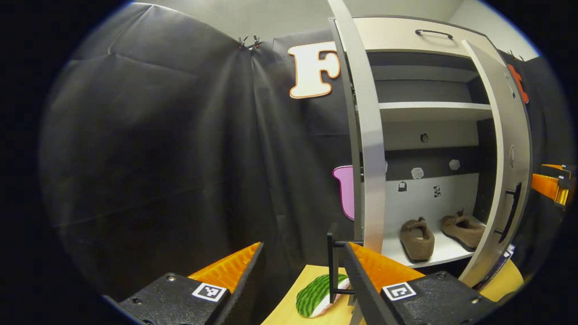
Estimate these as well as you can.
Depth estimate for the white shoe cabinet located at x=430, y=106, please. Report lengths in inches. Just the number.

11.1

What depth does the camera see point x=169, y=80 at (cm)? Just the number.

35.2

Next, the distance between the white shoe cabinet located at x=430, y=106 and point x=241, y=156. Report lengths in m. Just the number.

0.534

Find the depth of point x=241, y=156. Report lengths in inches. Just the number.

21.8

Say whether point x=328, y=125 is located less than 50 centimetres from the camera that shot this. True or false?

False.

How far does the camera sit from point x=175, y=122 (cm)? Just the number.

37.5

